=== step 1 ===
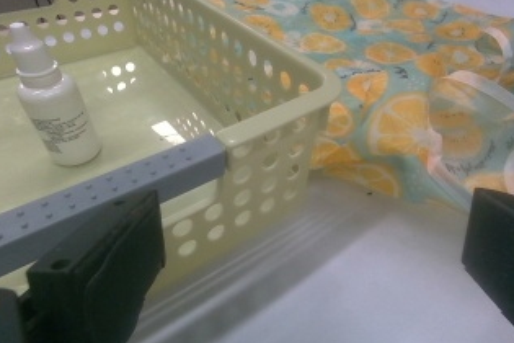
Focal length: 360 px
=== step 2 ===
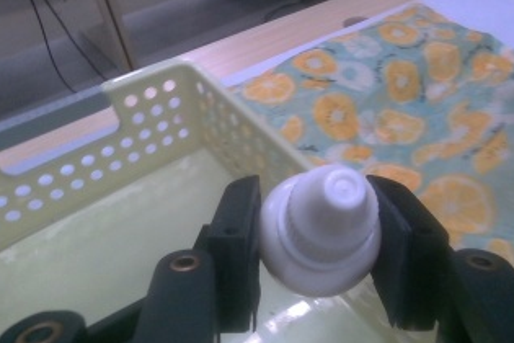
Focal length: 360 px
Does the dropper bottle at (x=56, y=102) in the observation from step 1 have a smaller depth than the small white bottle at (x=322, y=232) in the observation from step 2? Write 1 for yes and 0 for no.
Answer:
0
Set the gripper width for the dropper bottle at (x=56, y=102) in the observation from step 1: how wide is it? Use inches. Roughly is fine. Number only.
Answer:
1
